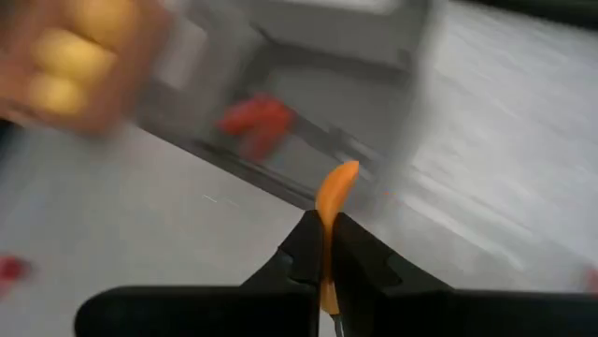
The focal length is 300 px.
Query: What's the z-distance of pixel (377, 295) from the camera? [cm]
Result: 5.9 centimeters
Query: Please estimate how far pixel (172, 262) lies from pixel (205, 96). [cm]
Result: 16.0 centimeters
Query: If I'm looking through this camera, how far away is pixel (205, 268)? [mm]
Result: 271 millimeters
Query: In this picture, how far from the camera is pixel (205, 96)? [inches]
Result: 11.3 inches
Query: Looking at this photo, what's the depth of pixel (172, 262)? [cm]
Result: 28.6 centimeters
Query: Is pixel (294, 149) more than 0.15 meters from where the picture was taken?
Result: Yes
